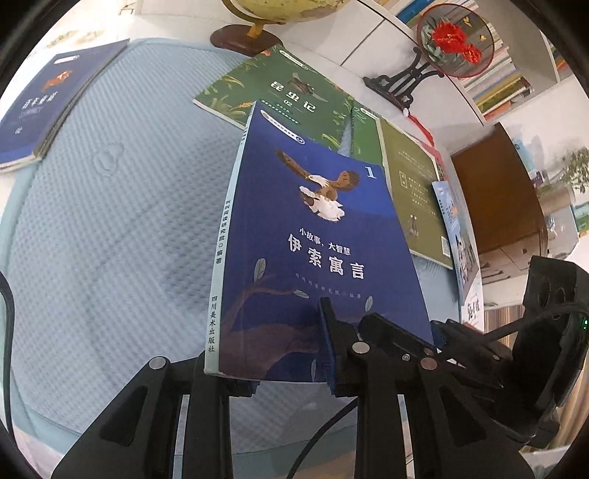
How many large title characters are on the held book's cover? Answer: Four
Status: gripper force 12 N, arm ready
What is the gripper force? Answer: 12 N
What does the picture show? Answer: A black gripper holds a dark blue book with a bird on its cover above a light blue covered table with other books on it.
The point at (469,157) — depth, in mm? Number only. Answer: 544
